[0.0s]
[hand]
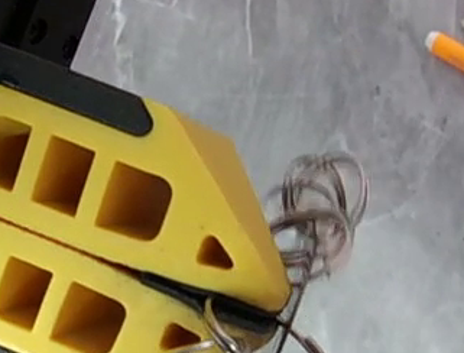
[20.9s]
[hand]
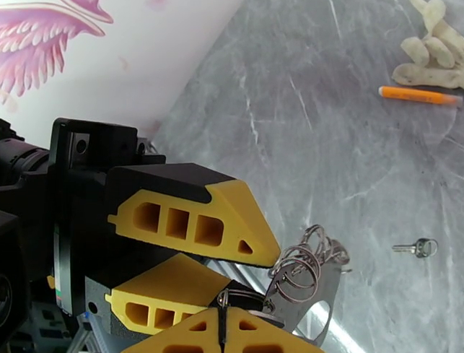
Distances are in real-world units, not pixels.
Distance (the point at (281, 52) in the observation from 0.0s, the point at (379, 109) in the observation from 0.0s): 3 inches
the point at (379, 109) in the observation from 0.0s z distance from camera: 16 inches
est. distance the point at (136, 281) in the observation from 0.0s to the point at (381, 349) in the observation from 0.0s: 12 inches
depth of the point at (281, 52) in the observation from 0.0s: 17 inches
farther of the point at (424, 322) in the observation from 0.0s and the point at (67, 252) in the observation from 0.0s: The point at (424, 322) in the observation from 0.0s
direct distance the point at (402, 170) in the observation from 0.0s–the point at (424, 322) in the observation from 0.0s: 4 inches
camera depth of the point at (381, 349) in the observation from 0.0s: 14 inches
